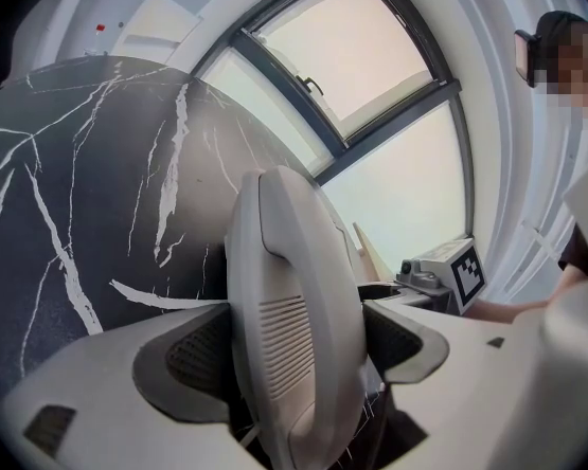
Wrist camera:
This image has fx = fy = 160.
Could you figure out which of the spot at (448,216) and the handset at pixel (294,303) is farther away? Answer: spot at (448,216)
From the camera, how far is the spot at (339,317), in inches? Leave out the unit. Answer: 3.1
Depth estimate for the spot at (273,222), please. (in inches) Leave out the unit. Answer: 3.9
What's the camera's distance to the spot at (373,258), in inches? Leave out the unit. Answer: 24.8
